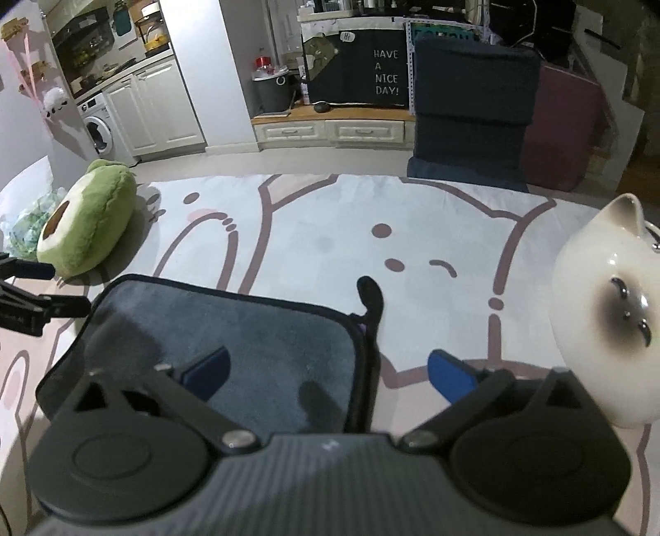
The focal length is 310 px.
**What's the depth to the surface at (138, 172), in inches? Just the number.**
84.9

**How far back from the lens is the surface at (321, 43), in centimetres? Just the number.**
136.5

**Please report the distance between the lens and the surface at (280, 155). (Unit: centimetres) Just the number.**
186.4

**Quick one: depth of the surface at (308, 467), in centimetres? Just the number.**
4.8

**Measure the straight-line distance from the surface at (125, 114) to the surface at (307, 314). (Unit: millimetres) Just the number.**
2680

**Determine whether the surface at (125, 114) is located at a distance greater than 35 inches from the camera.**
yes

